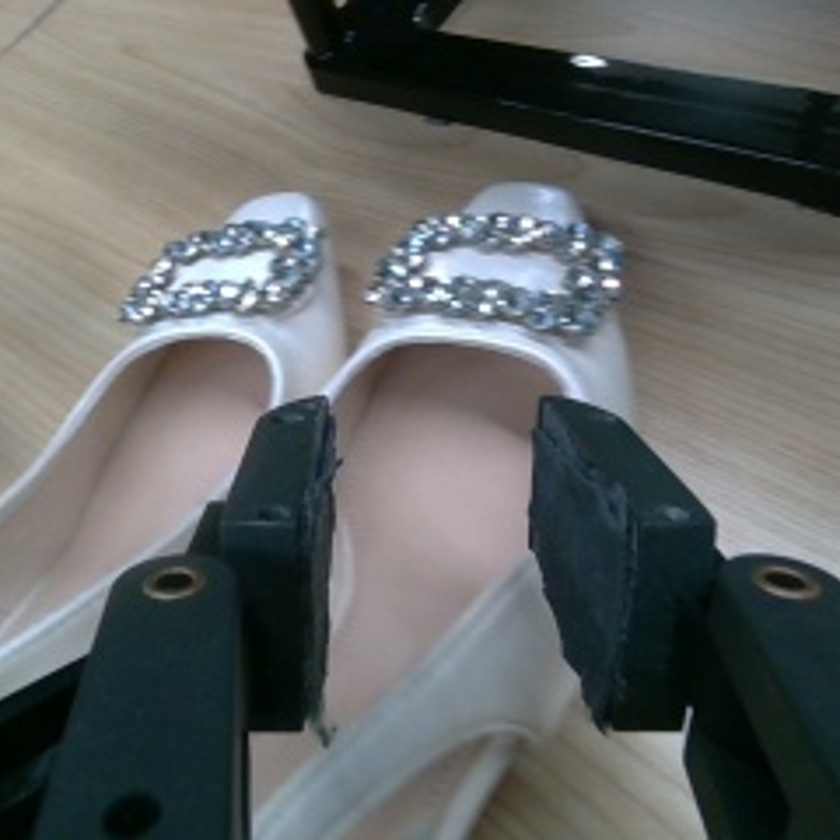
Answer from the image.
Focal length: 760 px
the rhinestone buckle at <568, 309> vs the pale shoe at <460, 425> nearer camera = the rhinestone buckle
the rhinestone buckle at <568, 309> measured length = 6 centimeters
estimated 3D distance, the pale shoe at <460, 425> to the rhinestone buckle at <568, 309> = 4 centimeters
